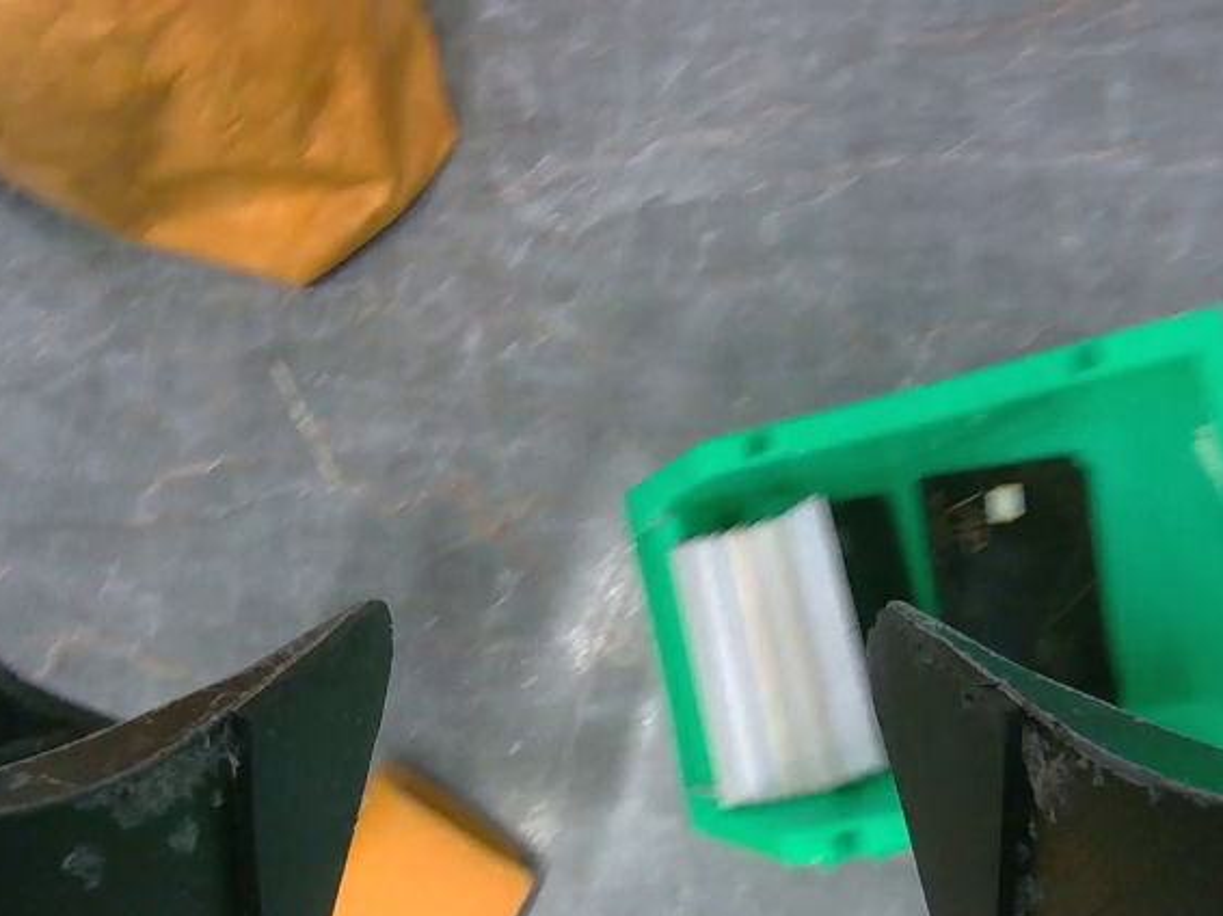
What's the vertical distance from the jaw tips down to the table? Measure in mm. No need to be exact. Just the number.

176

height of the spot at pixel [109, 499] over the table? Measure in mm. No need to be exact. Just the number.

0

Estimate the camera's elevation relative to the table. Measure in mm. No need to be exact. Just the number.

319

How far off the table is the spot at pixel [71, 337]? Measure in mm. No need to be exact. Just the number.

0

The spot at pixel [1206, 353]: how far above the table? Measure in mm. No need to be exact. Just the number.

72

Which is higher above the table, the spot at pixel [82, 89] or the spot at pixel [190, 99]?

spot at pixel [82, 89]

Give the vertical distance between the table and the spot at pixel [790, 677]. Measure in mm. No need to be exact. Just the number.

52

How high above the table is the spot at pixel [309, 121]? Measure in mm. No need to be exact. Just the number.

58

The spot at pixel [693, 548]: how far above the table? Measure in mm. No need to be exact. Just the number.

49

